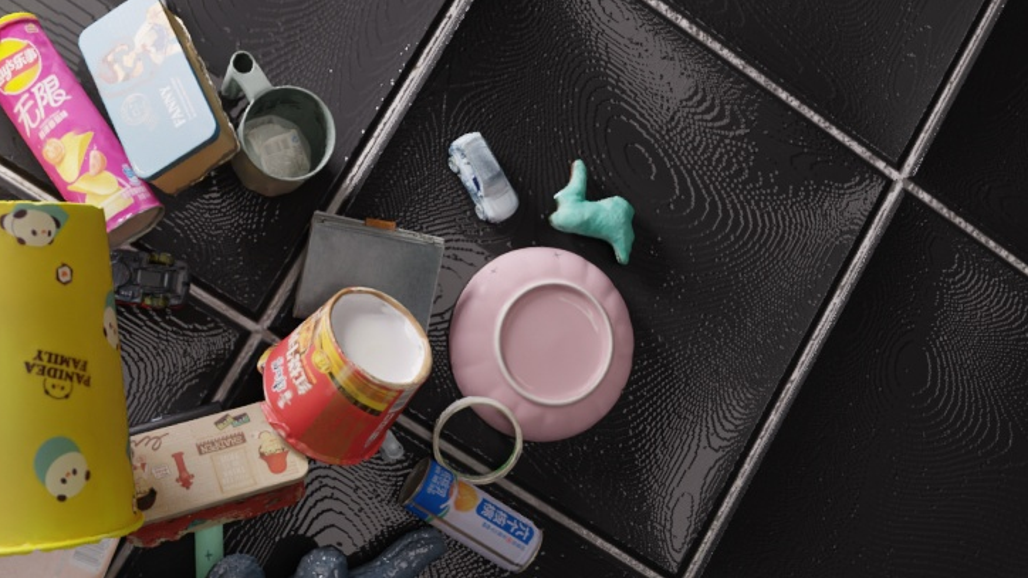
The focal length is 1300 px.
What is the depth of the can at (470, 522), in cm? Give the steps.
Edges: (408, 476), (536, 556)
Actual size ≈ 14.4 cm
Size in pixels = sqrt((536 - 408)^2 + (556 - 476)^2) = 151 px
Distance = focal length * actual size / size in pixels = 1300 * 14.4 / 151 = 124.0 cm
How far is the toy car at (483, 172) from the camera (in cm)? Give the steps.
Edges: (459, 137), (506, 220)
Actual size ≈ 9.3 cm
Size in pixels = sqrt((506 - 459)^2 + (220 - 137)^2) = 95 px
Distance = focal length * actual size / size in pixels = 1300 * 9.3 / 95 = 127.3 cm
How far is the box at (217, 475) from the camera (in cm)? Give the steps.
Edges: (137, 507), (307, 460)
Actual size ≈ 15.9 cm
Size in pixels = sqrt((307 - 137)^2 + (507 - 460)^2) = 176 px
Distance = focal length * actual size / size in pixels = 1300 * 15.9 / 176 = 117.4 cm
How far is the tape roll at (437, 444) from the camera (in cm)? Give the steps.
Edges: (430, 439), (524, 439)
Actual size ≈ 9.0 cm
Size in pixels = 524 - 430 = 94 px
Distance = focal length * actual size / size in pixels = 1300 * 9.0 / 94 = 124.5 cm
